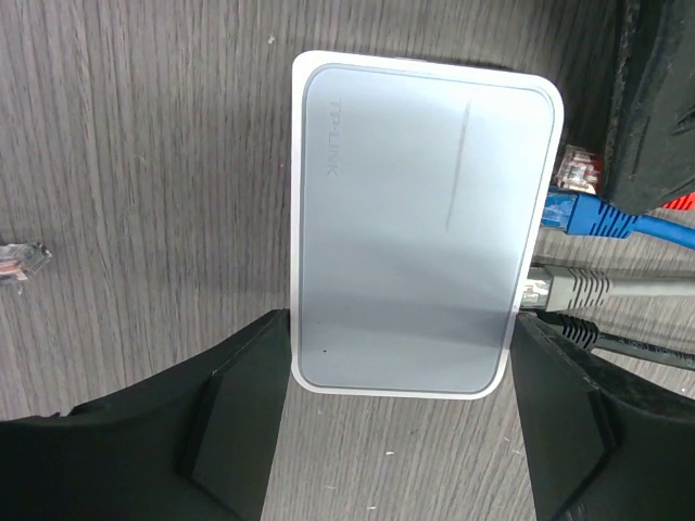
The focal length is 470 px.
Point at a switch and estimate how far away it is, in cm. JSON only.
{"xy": [413, 228], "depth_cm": 13.1}
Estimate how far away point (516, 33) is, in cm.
13.2
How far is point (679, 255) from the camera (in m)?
0.166
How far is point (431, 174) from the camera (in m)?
0.125
